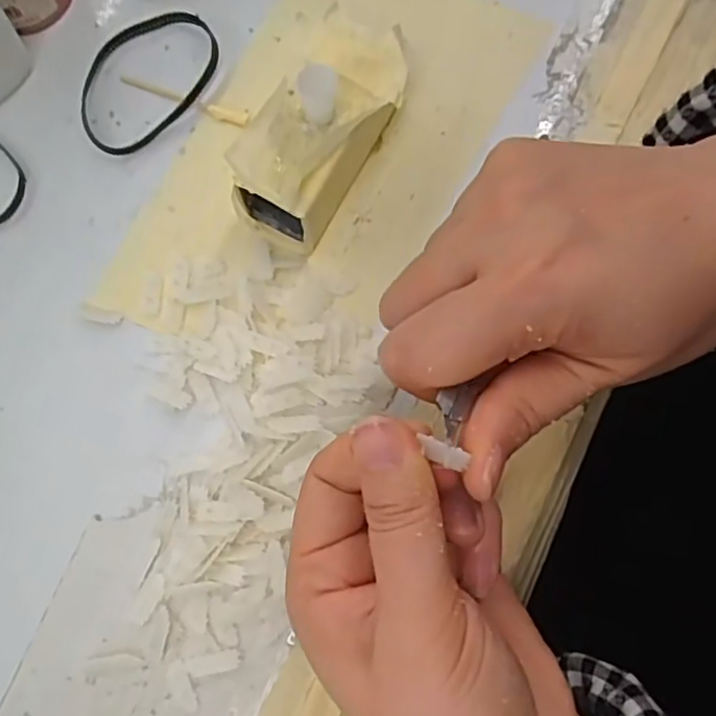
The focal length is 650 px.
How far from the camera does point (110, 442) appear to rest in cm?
25.0

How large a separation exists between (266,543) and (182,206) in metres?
0.14

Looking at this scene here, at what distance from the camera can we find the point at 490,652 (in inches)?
6.26

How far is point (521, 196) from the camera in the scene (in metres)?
0.18

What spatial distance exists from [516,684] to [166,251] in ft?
0.67

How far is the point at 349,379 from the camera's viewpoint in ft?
0.81

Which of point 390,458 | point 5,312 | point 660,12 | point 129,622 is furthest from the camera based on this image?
point 660,12

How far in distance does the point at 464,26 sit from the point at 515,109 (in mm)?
45

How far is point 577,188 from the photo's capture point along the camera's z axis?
7.04 inches

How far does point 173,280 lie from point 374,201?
0.09 m

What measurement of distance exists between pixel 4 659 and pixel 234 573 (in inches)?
3.55

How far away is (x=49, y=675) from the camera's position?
8.94 inches

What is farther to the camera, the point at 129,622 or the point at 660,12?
the point at 660,12

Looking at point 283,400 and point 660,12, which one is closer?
point 283,400

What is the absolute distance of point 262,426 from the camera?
244 millimetres

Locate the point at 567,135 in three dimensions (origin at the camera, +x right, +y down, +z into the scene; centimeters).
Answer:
(8.8, -9.3, 28.2)

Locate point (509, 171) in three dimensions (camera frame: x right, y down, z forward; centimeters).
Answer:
(4.1, -5.0, 18.2)

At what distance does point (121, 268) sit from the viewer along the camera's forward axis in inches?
10.52

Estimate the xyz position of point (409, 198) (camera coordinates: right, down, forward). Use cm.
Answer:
(2.1, -6.5, 27.5)

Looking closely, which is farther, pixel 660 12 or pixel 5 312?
pixel 660 12

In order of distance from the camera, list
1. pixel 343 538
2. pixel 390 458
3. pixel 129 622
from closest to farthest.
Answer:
pixel 390 458 < pixel 343 538 < pixel 129 622

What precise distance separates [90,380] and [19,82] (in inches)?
5.39

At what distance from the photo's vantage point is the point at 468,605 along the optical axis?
164 millimetres
